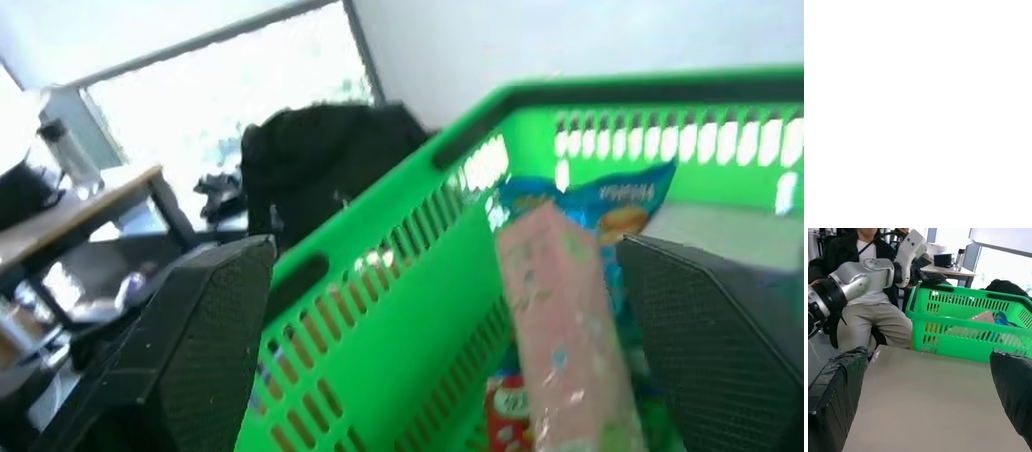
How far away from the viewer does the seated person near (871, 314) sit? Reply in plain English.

About 0.932 metres from the camera.

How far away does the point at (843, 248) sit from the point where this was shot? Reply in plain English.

Around 0.893 metres.

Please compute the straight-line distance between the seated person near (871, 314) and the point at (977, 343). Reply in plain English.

Estimated: 0.632 metres.

